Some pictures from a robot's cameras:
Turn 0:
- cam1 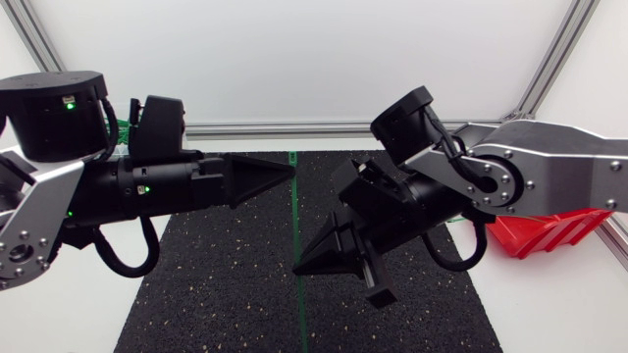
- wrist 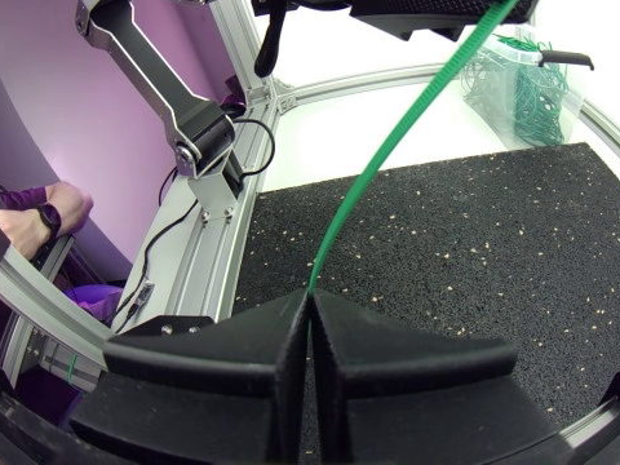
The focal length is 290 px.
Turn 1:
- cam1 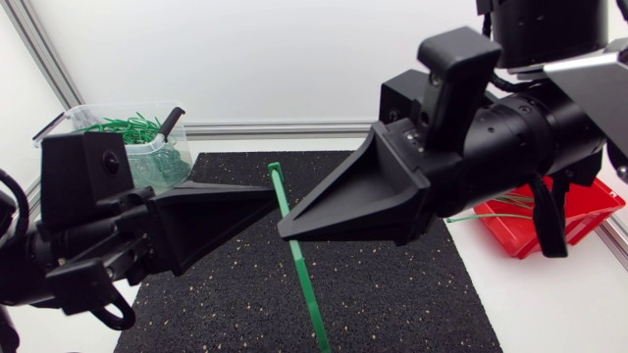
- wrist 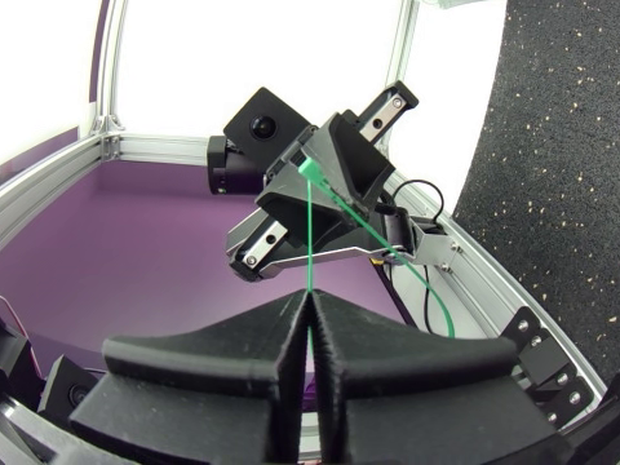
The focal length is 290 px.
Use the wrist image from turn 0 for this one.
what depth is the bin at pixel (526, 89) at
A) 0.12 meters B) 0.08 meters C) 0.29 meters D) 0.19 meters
C
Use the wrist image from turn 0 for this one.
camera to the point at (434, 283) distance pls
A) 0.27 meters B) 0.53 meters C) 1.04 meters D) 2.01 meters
A
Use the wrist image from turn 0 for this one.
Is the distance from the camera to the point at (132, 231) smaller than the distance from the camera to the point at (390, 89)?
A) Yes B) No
B
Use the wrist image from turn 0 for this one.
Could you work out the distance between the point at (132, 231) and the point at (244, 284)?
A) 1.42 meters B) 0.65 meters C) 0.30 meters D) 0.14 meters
A
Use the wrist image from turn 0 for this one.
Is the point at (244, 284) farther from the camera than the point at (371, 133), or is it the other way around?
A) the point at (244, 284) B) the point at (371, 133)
B
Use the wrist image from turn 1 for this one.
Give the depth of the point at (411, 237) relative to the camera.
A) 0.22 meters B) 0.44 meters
B
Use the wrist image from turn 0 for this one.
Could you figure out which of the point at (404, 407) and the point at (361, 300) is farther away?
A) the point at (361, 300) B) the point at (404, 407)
A
